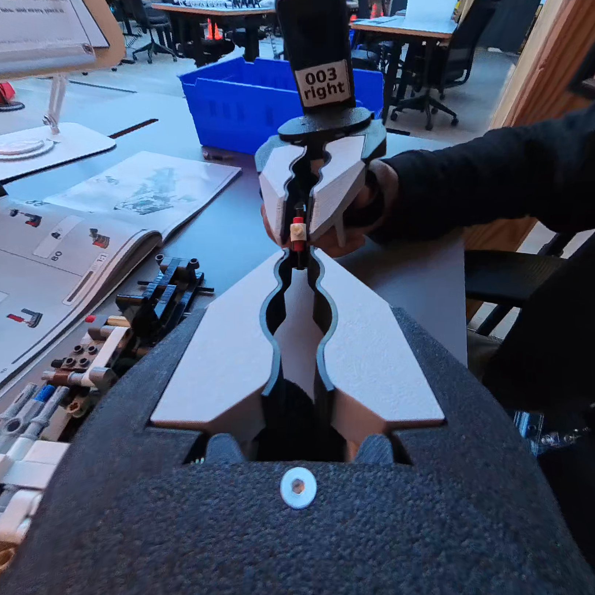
**In this picture, how far from the camera is the spot at <315, 52>?**
7.8 in

**Seen from the camera, which is farther off, the spot at <247, 32> or the spot at <414, 207>?**
the spot at <247, 32>

**Which is further off, the spot at <398, 456> or the spot at <193, 217>?**
the spot at <193, 217>

**How far do you reckon the spot at <360, 316> is from the spot at <81, 331>?**
9.6 in

**Along the camera's optical axis, how much farther is the spot at <81, 331> than the spot at <360, 316>?**
5.8 in

**How far is the spot at <315, 52> to the spot at <398, 456>?**
9.7 in

